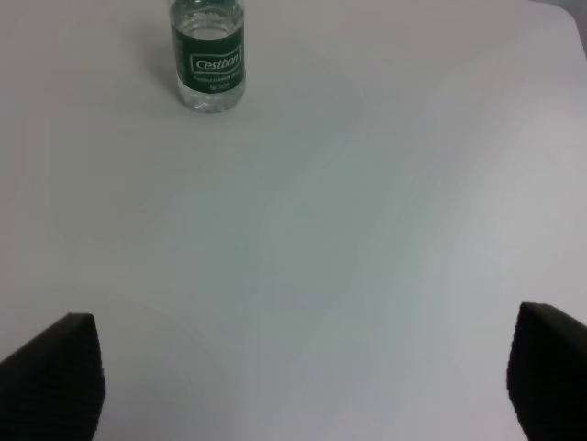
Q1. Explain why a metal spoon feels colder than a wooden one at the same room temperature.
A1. Metal conducts heat away from your skin faster than wood does.

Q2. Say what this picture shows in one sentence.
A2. A clear plastic bottle with a green label stands on a plain pale tabletop, with two dark gripper fingers at the lower corners of the view.

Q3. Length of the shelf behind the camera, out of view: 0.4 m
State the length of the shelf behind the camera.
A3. 0.4 m

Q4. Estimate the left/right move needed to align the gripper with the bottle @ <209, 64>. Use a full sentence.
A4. In the left-right direction, the bottle @ <209, 64> is displaced from the claw by 0.065 meters to the left.

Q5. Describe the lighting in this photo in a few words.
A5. Soft and rather dim

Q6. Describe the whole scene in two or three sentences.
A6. A camera looks down at a mostly empty, pale grey-white table. Near the top left is a transparent bottle with a green label, its upper part cut off by the edge of the image. Two dark gripper fingers reach in from the lower left and lower right.

